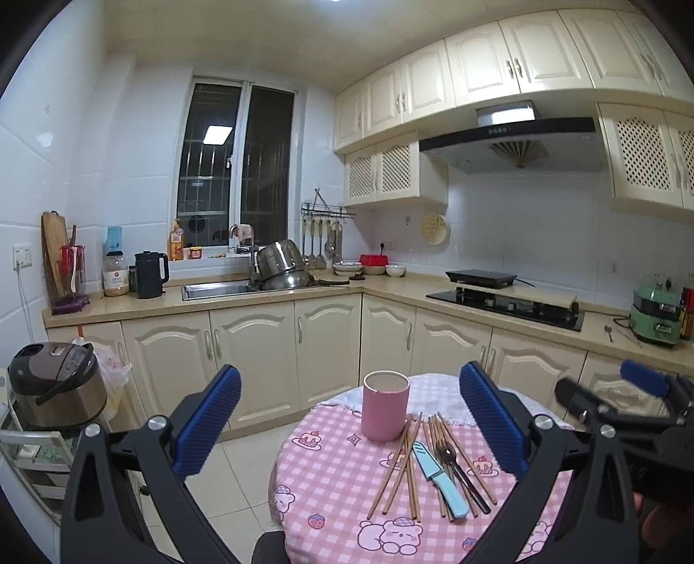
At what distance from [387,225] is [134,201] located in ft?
6.15

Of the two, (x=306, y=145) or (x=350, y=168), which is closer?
(x=306, y=145)

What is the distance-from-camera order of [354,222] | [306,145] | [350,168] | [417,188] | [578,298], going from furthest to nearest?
[354,222] → [350,168] → [306,145] → [417,188] → [578,298]

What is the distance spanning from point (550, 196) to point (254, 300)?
1.64 metres

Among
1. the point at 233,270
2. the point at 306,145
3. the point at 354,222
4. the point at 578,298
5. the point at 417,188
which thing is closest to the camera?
the point at 578,298

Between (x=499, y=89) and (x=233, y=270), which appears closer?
(x=499, y=89)

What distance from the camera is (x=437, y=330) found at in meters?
1.16

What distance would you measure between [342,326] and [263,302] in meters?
0.50

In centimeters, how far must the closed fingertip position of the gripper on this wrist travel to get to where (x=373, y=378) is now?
36.5

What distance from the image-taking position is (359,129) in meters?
1.65

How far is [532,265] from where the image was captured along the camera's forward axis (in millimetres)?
1243

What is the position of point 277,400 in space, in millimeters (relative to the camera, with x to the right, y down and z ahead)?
(-393, 602, 1339)

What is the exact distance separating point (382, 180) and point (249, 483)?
6.310ft

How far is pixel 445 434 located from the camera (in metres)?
0.43

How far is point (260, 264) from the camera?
5.002 feet

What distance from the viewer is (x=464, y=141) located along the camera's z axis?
0.99 m

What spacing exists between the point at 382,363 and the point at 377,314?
0.29 meters

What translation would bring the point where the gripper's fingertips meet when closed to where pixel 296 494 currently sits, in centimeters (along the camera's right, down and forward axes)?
(-7.5, 25.5, 16.2)

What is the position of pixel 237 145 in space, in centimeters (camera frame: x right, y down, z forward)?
(-79.1, -102.5, 156.4)

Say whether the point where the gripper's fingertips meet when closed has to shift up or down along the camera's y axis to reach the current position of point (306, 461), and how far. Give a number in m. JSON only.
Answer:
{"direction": "down", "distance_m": 0.242}

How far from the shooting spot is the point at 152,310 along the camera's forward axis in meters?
0.90

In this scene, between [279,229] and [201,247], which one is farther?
[279,229]

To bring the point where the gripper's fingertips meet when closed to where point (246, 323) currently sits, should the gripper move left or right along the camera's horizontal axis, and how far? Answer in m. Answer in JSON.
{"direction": "left", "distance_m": 0.482}

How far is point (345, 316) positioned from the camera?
1519 millimetres

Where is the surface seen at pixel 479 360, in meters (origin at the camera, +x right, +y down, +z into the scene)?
(0.532, 0.286, 0.973)

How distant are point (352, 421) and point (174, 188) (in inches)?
67.14

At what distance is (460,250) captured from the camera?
162.5 cm
